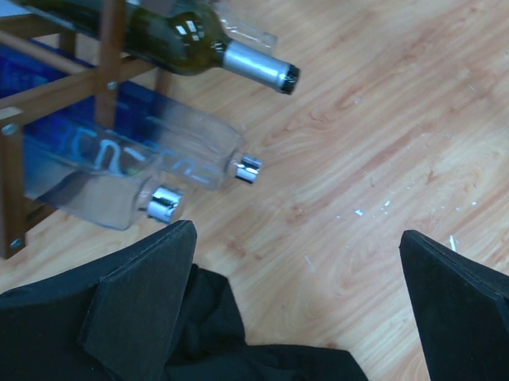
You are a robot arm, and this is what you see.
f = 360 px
1. Is the gripper's left side, from the camera's view, the side facing the bottle @ 176,36?
yes
2. If this image were projected onto a see-through screen, is the bottle @ 176,36 on the right or left for viewers behind the screen?
right
